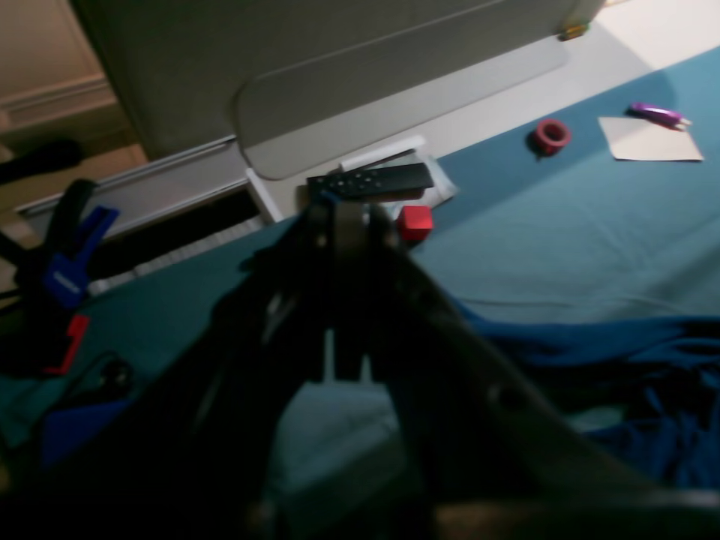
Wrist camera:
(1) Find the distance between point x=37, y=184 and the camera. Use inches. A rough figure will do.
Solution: I'd say 18 inches.
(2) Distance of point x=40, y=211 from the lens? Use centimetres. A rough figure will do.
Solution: 40 centimetres from the camera.
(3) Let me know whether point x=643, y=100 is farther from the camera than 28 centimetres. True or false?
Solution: True.
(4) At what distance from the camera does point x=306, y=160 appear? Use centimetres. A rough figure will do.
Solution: It's about 52 centimetres away.
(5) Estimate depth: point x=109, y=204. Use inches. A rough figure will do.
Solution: I'd say 17 inches.
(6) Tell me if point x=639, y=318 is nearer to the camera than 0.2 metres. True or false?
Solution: False.
